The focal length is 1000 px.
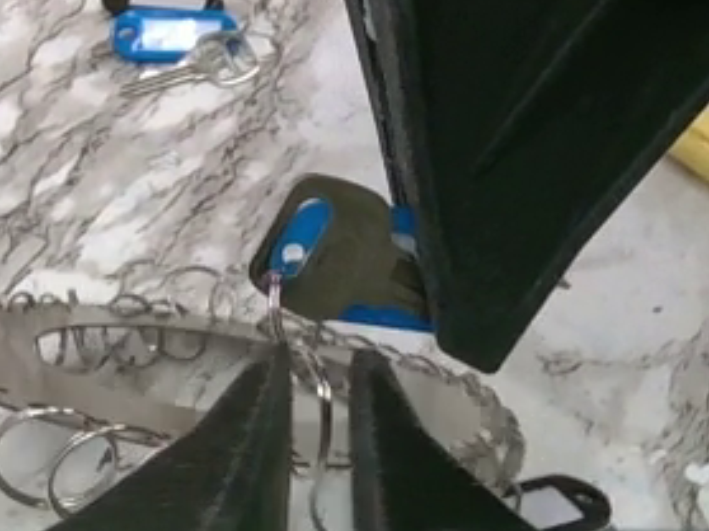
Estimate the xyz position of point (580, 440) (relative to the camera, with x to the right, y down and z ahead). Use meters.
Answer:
(0.067, 0.052, 0.294)

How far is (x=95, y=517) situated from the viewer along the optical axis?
0.087 metres

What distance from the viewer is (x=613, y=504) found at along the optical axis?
11.12 inches

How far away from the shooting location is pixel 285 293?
0.565 ft

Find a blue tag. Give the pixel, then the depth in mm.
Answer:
(168, 26), 383 mm

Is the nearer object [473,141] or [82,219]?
[473,141]

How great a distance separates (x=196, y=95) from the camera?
0.370 m

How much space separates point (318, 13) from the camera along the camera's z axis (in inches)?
15.95

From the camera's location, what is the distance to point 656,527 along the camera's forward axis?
0.280m

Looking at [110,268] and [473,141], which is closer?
[473,141]

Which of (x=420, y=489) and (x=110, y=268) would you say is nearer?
(x=420, y=489)

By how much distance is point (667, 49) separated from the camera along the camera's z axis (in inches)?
6.17

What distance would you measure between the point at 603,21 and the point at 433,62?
2.7cm

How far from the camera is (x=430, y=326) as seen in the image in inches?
7.03

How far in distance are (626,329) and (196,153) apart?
0.520 ft

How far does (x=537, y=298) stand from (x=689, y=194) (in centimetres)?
20.8

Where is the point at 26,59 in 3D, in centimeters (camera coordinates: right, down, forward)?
(-12.4, -7.8, 37.6)

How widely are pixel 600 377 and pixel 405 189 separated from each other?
0.163 metres
